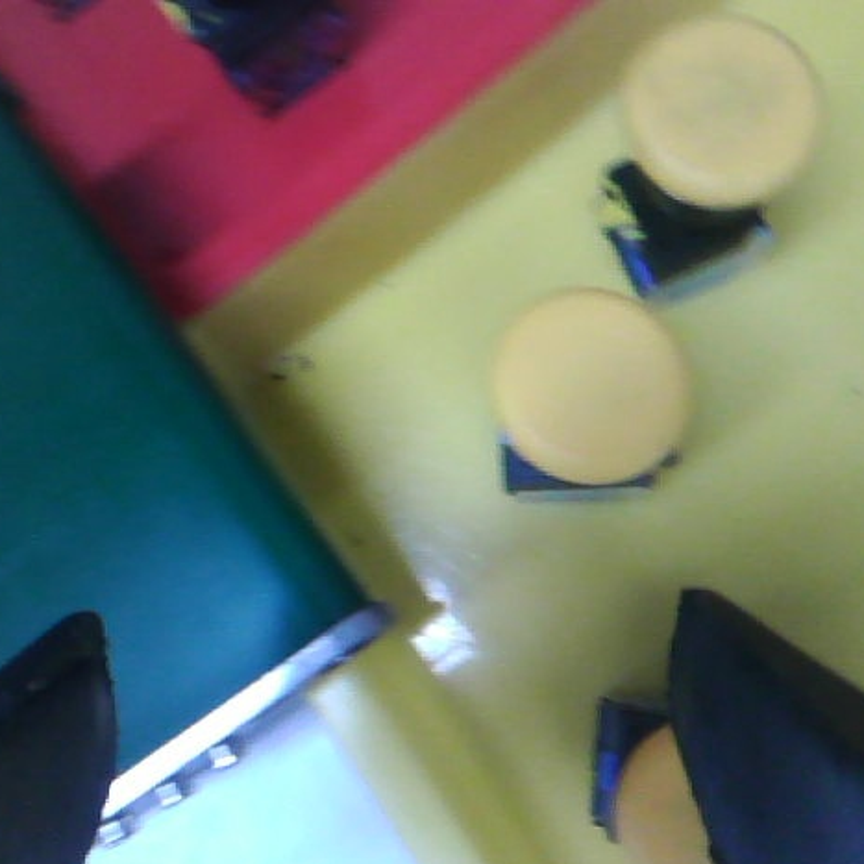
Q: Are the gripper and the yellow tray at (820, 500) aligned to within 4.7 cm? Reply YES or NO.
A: NO
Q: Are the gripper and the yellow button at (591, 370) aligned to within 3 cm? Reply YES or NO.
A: NO
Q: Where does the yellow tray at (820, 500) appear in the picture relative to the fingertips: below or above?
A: above
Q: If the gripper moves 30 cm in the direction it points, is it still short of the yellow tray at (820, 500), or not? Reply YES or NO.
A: NO
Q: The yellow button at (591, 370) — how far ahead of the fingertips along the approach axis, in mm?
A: 68 mm
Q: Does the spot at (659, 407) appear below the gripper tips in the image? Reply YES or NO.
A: NO
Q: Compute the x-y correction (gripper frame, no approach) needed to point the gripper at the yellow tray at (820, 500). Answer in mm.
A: 110 mm to the right; 31 mm down
